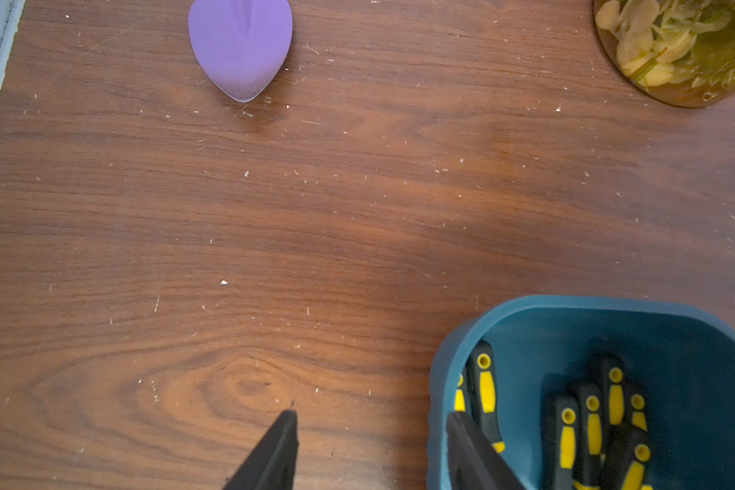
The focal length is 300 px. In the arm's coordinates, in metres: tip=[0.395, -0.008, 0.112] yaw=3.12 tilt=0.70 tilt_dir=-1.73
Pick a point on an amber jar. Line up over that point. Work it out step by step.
Amber jar: pixel (690, 23)
Spot straight below the gripper: (352, 370)
Gap right in the picture ≈ 0.225 m
Gap up in the picture ≈ 0.212 m
Picture right, in the arm's axes = (cos(yaw), sin(yaw)) = (cos(3.12), sin(3.12)) = (-1.000, 0.022)
Picture up, in the arm's axes = (-sin(yaw), cos(yaw)) = (-0.022, -1.000)
Move = gap right × picture right + gap up × picture up = 0.225 × (-1.000, 0.022) + 0.212 × (-0.022, -1.000) = (-0.230, -0.207) m
Target = tip + move = (0.395, -0.008) + (-0.230, -0.207) = (0.165, -0.215) m
Distance to move = √((-0.230)² + (-0.207)²) = 0.309 m
Lined up already (within 0.02 m)? 0.309 ≥ 0.02, so no
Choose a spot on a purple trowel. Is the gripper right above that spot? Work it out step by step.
Purple trowel: pixel (241, 18)
Spot straight below the gripper: (352, 370)
Gap right in the picture ≈ -0.083 m
Gap up in the picture ≈ 0.231 m
Picture right, in the arm's axes = (cos(yaw), sin(yaw)) = (cos(3.12), sin(3.12)) = (-1.000, 0.022)
Picture up, in the arm's axes = (-sin(yaw), cos(yaw)) = (-0.022, -1.000)
Move = gap right × picture right + gap up × picture up = -0.083 × (-1.000, 0.022) + 0.231 × (-0.022, -1.000) = (0.078, -0.233) m
Target = tip + move = (0.395, -0.008) + (0.078, -0.233) = (0.473, -0.241) m
Distance to move = √(0.078² + (-0.233)²) = 0.246 m
Lined up (within 0.02 m)? 0.246 ≥ 0.02, so no
